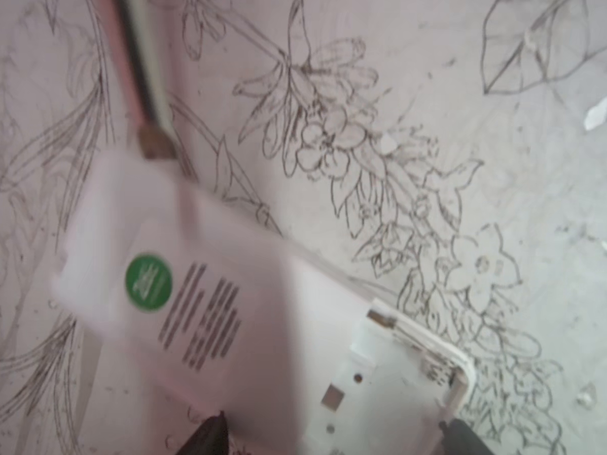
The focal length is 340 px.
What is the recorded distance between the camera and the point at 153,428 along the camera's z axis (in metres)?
0.126

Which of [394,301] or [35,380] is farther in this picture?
[35,380]

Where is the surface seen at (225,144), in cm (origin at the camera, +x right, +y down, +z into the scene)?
(-2.6, -2.6, 12.0)

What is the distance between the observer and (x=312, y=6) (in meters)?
0.112

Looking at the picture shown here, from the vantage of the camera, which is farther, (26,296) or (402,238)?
(26,296)

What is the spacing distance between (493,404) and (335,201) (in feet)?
0.236

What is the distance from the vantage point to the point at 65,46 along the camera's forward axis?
0.144 metres

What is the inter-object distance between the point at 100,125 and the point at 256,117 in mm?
63

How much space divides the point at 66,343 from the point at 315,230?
10.8 centimetres

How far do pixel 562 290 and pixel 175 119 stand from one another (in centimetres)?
13.2

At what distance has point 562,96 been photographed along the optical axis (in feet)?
0.291

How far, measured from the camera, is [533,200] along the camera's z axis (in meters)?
0.090

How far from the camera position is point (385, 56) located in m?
0.104

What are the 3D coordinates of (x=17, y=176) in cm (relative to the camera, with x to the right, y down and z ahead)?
(-11.4, -1.9, 15.0)

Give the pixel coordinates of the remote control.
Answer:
(203, 290)

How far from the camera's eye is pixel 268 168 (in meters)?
0.115

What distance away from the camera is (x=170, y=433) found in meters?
0.123
